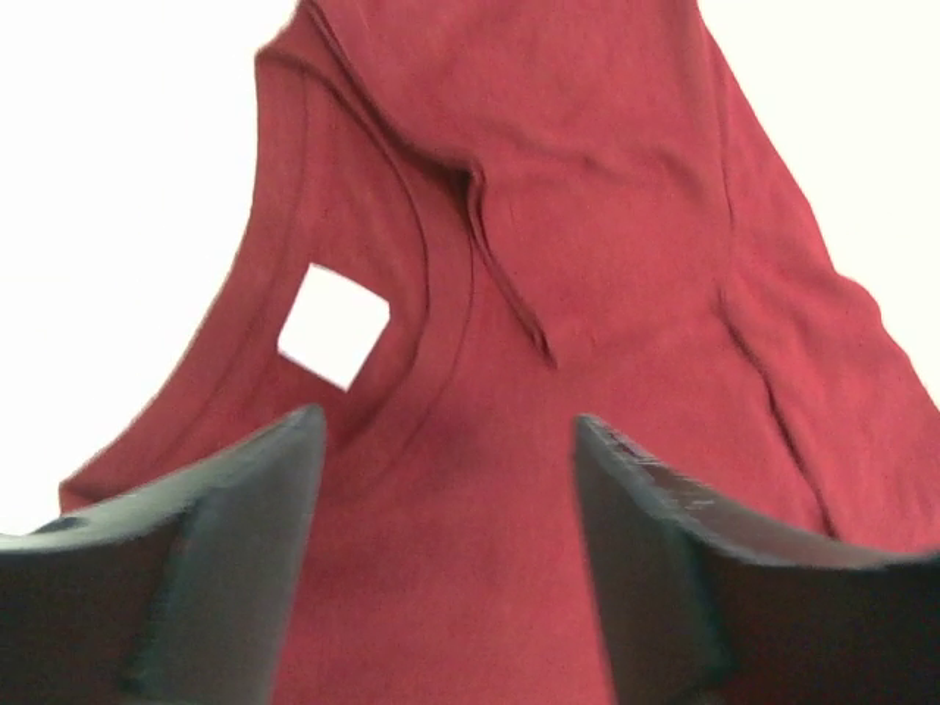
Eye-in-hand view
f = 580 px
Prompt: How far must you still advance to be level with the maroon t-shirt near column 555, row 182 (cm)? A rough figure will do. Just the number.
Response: 13

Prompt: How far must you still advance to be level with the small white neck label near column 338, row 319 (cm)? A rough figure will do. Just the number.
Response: 6

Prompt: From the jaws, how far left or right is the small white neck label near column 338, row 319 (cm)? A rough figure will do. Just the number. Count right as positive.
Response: -4

